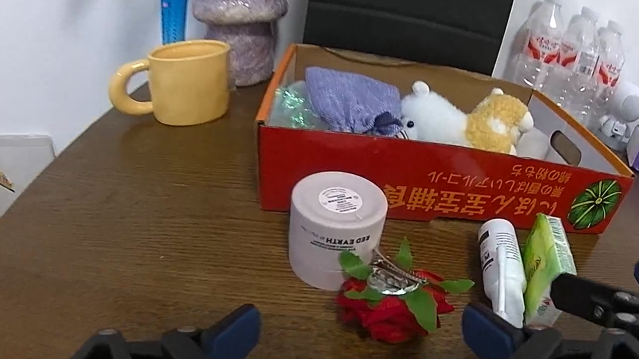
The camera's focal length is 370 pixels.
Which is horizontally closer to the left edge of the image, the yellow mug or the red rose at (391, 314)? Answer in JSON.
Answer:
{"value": "the yellow mug"}
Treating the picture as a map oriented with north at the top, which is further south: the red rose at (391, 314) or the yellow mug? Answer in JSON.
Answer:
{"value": "the red rose"}
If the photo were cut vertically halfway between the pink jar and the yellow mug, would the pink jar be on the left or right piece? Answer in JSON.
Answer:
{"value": "right"}
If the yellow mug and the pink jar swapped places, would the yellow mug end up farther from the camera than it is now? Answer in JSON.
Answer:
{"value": "no"}
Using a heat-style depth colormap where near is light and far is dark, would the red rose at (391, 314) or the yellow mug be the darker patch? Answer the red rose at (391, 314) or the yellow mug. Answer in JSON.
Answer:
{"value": "the yellow mug"}
